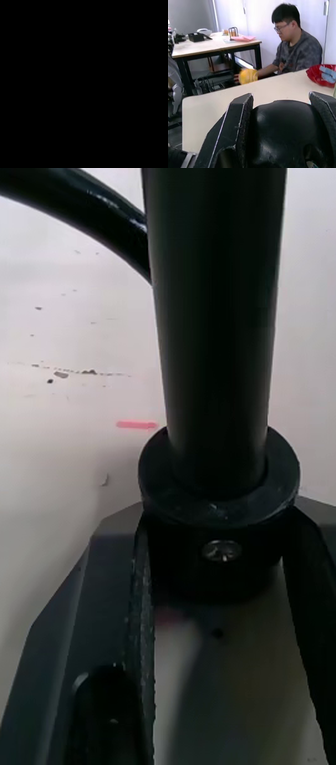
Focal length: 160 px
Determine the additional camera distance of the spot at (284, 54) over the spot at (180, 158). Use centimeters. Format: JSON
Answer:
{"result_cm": 106.8}
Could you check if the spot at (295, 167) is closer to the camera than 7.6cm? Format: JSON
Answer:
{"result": true}
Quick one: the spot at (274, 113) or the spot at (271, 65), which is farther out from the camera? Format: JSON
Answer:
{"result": "spot at (271, 65)"}
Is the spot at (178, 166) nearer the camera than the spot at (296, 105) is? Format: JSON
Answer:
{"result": false}
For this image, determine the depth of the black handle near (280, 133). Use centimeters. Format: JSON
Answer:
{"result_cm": 6.8}
